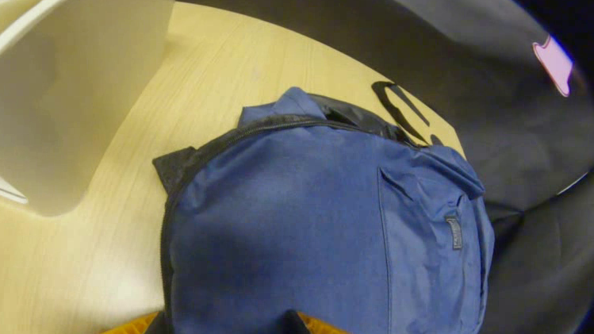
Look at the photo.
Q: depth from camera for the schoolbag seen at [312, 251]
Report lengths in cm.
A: 17.6 cm.
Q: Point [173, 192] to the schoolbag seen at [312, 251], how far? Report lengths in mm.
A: 112 mm.
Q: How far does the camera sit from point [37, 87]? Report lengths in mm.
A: 54 mm.
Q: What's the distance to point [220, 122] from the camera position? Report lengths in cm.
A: 23.9 cm.
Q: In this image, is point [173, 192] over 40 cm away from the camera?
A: No.
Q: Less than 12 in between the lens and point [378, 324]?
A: Yes.
